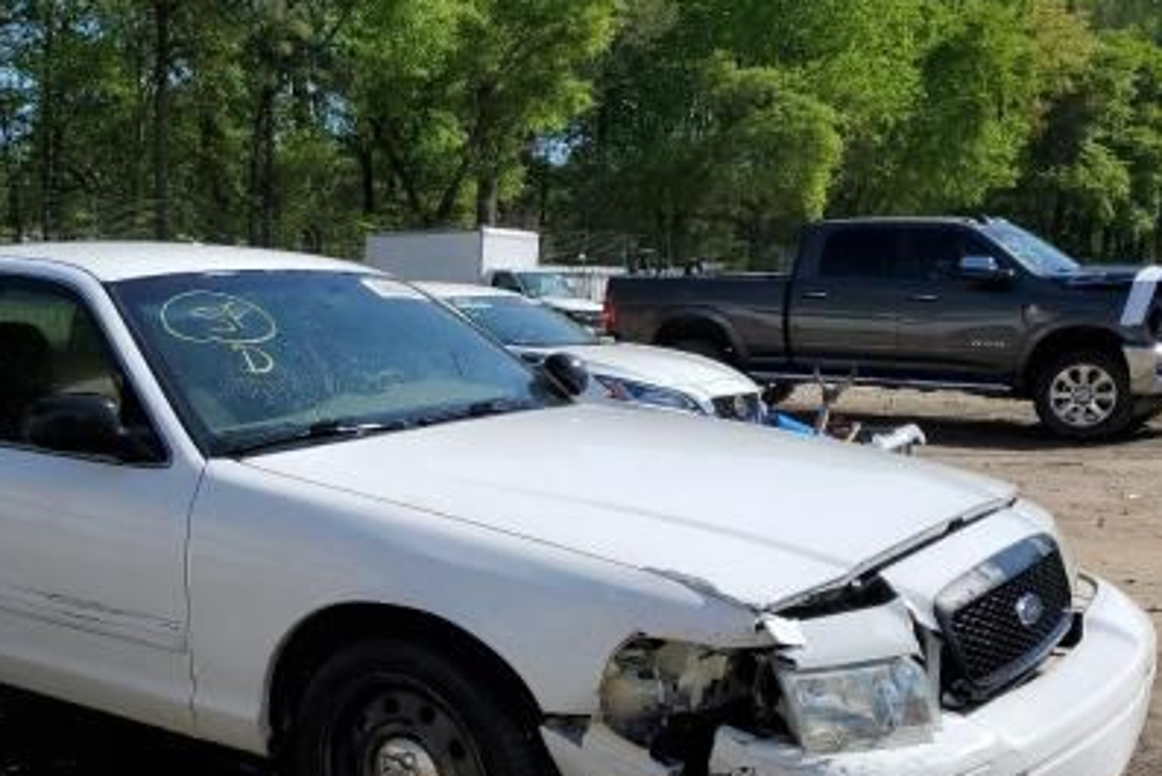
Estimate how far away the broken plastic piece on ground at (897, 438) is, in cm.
549.6
